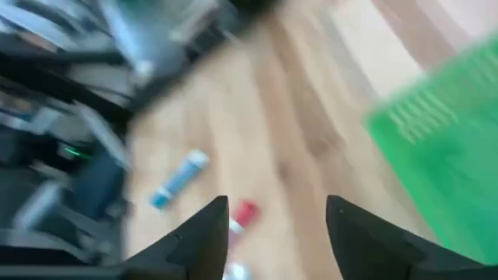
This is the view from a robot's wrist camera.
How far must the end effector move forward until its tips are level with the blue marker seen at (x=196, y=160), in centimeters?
28.2 centimeters
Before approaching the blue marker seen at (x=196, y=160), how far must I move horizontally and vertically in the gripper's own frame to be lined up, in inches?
Left: 3.6 inches, down: 3.6 inches
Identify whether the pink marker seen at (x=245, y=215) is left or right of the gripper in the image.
Left
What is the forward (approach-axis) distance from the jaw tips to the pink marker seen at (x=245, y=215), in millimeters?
180 millimeters
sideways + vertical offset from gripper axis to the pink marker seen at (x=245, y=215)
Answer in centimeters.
Left: 1.8 centimeters, down: 11.9 centimeters
